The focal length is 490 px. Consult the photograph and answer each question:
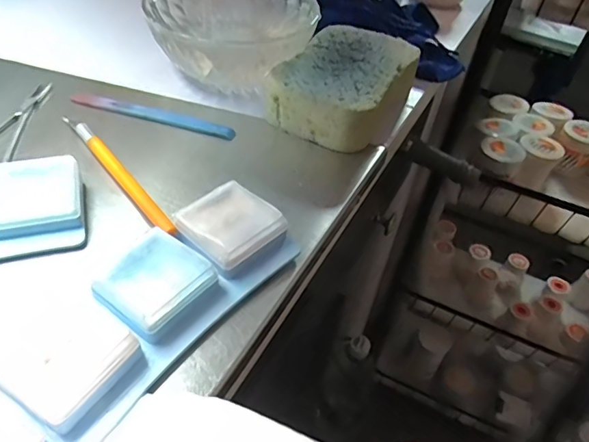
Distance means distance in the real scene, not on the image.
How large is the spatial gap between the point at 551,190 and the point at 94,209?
64.7 cm

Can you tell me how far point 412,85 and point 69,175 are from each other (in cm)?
26.5

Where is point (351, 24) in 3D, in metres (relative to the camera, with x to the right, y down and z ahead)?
(0.046, -0.158, 0.397)

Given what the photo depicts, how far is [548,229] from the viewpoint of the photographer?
63.9 centimetres

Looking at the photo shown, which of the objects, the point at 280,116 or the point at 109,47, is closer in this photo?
the point at 280,116

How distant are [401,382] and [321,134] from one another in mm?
759

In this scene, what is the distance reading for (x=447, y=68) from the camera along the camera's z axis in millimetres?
412

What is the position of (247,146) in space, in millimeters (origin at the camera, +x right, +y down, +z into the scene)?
(-30, -48, 316)

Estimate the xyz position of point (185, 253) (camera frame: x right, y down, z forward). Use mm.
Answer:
(-50, 15, 223)

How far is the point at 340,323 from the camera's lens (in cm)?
88.4

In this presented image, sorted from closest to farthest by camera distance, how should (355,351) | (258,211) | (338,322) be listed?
(258,211) < (355,351) < (338,322)

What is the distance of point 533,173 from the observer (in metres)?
0.65

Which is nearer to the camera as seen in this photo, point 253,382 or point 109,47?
point 109,47

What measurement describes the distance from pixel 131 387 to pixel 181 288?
0.04m

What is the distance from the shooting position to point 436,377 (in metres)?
0.94

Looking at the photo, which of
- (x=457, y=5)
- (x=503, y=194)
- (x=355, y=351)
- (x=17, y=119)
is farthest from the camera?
(x=355, y=351)

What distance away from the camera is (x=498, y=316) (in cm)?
84.8

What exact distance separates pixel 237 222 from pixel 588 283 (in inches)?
31.27

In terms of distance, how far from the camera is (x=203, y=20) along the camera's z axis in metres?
0.37

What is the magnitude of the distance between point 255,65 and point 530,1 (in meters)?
0.32

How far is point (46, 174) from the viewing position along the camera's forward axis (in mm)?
253

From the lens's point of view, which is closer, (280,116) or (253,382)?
(280,116)

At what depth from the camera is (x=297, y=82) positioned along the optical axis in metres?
0.31
